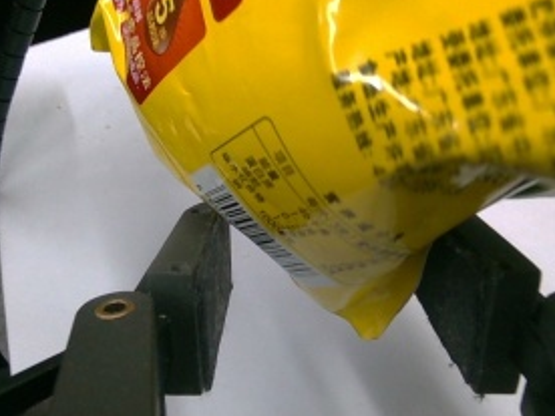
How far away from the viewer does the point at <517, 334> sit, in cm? Depth: 7.2 cm.
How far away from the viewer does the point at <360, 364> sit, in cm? Depth: 15.6 cm.
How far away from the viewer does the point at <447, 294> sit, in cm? Depth: 8.6 cm.
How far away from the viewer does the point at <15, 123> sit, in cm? Depth: 28.1 cm.
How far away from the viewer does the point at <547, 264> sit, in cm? Depth: 17.3 cm.
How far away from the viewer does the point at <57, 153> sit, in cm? Depth: 25.6 cm.
